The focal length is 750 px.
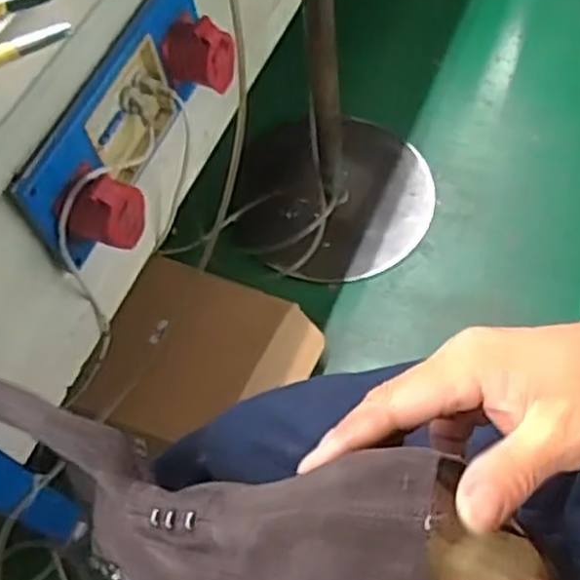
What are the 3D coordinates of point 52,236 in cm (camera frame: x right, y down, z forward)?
(-24.4, -5.5, 83.9)

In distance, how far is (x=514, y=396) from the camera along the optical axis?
11.57 inches

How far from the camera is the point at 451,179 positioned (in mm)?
1287

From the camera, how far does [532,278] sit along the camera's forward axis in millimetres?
1210

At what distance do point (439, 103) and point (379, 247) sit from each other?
0.347 meters

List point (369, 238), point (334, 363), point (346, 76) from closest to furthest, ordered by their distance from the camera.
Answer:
1. point (334, 363)
2. point (369, 238)
3. point (346, 76)

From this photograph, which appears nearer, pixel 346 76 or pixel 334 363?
pixel 334 363

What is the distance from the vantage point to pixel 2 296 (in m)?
0.914

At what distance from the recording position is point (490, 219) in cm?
125.7

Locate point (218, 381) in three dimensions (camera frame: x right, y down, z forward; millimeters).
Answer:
(-99, 138, 1140)

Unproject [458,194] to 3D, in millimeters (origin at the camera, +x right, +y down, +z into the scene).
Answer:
(297, -165, 1274)

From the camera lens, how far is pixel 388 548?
25.6cm

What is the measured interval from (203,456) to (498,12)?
4.721 ft

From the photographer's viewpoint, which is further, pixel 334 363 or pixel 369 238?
pixel 369 238

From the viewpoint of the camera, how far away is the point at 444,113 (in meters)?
1.345

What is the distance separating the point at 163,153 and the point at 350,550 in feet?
2.516

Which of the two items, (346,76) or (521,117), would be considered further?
(346,76)

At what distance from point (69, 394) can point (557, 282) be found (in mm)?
763

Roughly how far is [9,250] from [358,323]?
50.7 cm

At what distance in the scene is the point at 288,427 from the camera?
53.5 centimetres

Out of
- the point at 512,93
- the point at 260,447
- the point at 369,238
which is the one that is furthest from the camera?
the point at 512,93

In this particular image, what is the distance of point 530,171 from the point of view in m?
1.308

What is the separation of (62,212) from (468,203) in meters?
0.702
